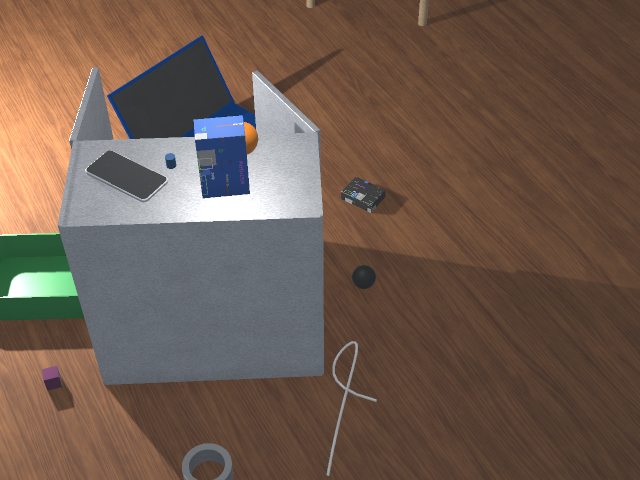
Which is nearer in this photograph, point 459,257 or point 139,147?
point 139,147

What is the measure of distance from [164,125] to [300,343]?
0.903 meters

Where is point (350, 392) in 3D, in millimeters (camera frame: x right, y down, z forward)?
(69, 347, 2258)

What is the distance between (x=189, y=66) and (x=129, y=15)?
1.861 ft

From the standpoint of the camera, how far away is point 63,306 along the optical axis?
2.378m

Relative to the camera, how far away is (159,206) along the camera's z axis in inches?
75.98

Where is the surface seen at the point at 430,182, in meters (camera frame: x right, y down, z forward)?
(0.304, -0.158, 2.728)

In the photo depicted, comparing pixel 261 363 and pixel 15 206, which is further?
pixel 15 206

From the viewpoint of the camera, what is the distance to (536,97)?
117.11 inches

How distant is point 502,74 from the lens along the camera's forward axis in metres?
3.051

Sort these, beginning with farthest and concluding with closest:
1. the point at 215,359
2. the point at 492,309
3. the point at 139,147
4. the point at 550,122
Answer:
1. the point at 550,122
2. the point at 492,309
3. the point at 215,359
4. the point at 139,147

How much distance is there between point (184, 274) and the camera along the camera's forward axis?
2.011 meters

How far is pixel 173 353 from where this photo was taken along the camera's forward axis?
220.5cm

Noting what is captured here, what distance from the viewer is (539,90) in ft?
9.833

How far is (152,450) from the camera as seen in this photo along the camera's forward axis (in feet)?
7.096

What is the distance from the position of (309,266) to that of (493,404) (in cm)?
56.8

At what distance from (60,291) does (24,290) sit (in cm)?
9.0
